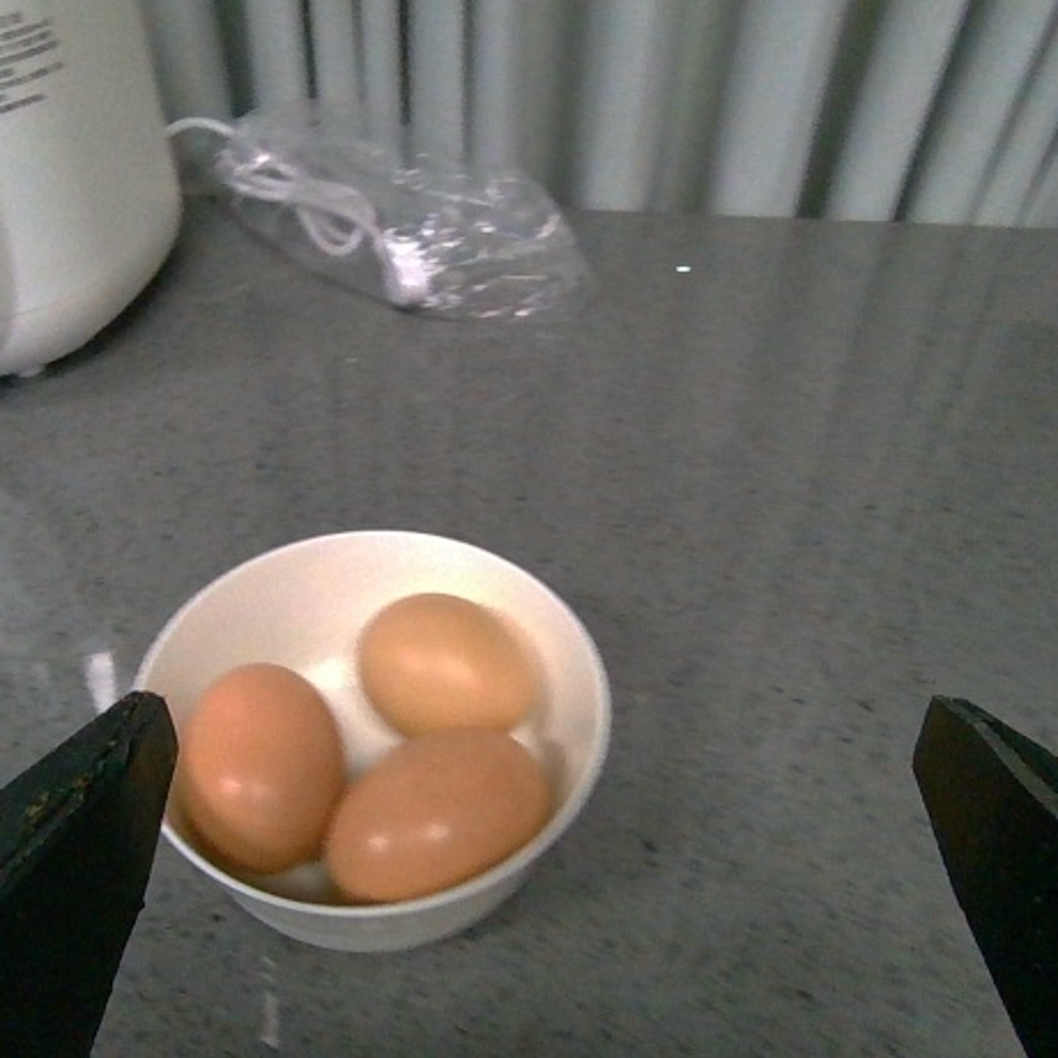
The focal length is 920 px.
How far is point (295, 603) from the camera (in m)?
0.27
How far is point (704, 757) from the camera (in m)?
0.27
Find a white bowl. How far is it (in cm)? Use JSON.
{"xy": [293, 608], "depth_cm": 26.9}
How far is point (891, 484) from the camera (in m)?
0.38
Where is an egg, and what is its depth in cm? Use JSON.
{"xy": [456, 799], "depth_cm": 21.0}
